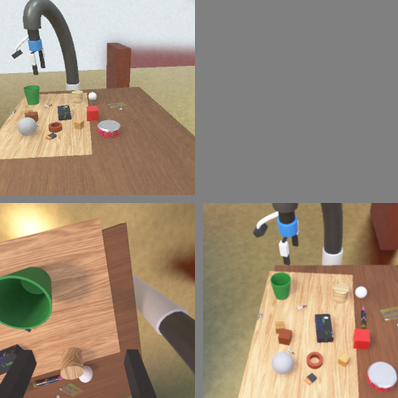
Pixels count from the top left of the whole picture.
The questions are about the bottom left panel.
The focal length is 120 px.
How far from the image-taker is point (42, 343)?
0.30 metres

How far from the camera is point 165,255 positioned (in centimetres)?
114.7

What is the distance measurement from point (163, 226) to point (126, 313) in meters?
1.07

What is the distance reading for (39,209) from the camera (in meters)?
0.80

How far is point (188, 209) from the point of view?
0.99 meters

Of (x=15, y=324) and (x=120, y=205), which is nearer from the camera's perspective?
(x=15, y=324)

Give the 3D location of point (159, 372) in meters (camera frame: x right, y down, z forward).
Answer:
(1.151, 1.347, 2.304)

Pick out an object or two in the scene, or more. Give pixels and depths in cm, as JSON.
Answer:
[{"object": "marker", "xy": [47, 380], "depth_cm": 36.1}, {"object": "cylinder", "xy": [72, 363], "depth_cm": 28.4}, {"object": "card", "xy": [72, 389], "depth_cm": 43.5}, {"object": "cup", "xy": [20, 298], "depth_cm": 19.7}, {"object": "ball", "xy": [86, 374], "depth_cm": 34.5}]

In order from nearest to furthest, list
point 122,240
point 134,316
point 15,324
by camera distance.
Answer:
point 15,324
point 122,240
point 134,316

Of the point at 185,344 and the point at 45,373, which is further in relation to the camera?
the point at 45,373

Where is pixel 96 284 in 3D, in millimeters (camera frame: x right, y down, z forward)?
(-2, -33, 246)

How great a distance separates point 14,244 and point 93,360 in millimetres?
355

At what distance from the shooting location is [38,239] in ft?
0.61

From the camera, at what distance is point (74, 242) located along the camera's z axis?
0.657 ft

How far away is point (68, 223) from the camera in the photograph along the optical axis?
872mm

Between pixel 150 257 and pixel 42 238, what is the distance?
1140 millimetres

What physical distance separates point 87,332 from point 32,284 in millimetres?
173

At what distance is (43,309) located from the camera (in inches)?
7.33
